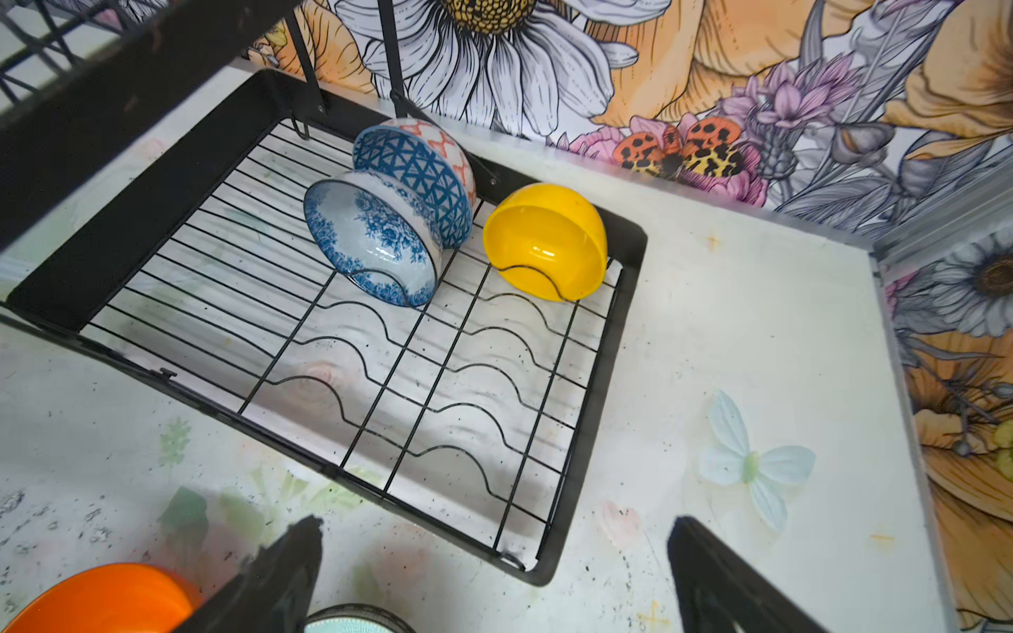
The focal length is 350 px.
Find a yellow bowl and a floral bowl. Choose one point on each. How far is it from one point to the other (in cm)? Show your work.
Yellow bowl: at (543, 231), depth ≈ 32.5 cm
Floral bowl: at (371, 222), depth ≈ 32.3 cm
Difference across the image ≈ 15.8 cm
Depth difference = 32.5 − 32.3 = 0.2 cm
Straight-line distance = √(difference across the image² + depth difference²) = √(15.8² + 0.2²) = 15.8 cm
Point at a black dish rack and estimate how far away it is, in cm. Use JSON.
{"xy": [209, 335], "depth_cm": 31.2}
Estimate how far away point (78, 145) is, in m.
0.088
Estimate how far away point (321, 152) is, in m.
0.388
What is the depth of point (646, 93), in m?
0.390
